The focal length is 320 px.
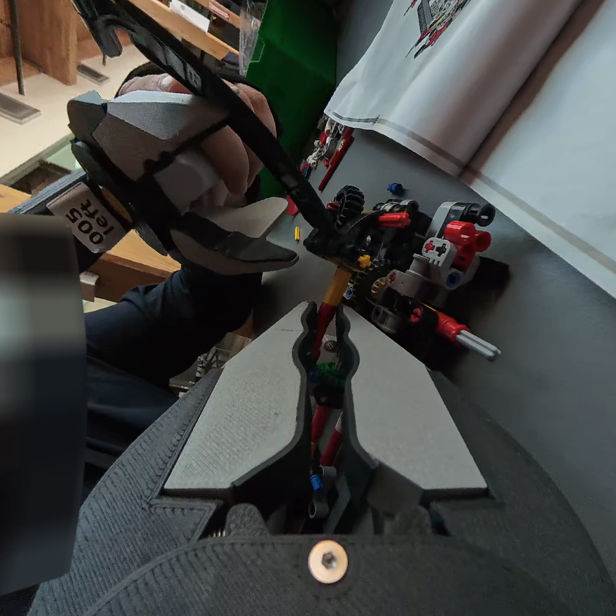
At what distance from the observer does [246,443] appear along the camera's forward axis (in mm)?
71

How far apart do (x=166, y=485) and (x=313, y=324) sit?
7.9 centimetres

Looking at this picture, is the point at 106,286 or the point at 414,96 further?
the point at 106,286

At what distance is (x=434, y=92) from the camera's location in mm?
152

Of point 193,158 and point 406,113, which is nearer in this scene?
point 406,113

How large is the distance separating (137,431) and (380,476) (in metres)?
0.35

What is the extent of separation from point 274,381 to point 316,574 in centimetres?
4.9

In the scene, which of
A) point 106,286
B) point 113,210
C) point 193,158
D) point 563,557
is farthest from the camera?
point 106,286

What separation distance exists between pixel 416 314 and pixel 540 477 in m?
0.07

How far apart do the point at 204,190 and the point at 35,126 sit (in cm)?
491.3

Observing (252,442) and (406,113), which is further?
(406,113)

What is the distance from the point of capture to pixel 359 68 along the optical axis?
0.30 m

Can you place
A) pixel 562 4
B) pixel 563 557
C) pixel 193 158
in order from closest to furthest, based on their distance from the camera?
1. pixel 563 557
2. pixel 562 4
3. pixel 193 158

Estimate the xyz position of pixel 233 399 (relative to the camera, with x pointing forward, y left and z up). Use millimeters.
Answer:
(84, 19, -24)

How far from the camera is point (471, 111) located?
143 mm

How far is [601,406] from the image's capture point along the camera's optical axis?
77 mm

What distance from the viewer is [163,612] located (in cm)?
4.2

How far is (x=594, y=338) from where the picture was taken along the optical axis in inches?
3.31

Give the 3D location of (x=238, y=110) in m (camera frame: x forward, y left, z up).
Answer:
(0.111, 0.021, 0.061)

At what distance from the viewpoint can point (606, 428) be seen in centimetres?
7.4

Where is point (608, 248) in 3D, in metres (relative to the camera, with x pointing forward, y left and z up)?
(0.087, -0.083, 0.016)

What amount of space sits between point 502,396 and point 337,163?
286mm

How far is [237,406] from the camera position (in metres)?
0.08
